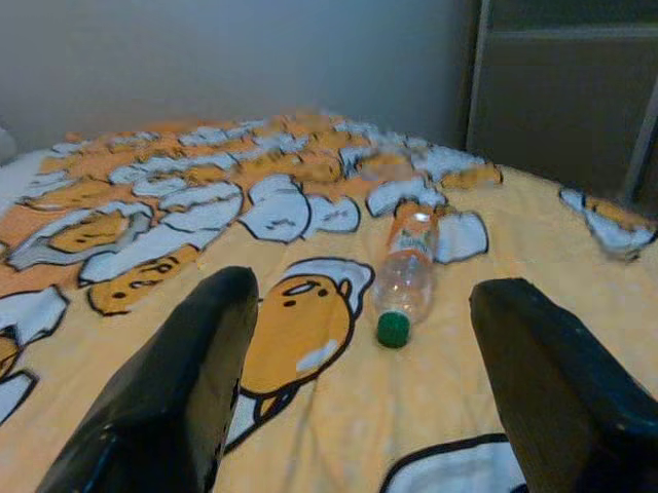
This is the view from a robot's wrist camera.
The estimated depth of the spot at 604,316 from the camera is 15.6 inches.
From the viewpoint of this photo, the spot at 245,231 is 22.3 inches away.
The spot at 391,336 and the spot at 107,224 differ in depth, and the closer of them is the spot at 391,336.
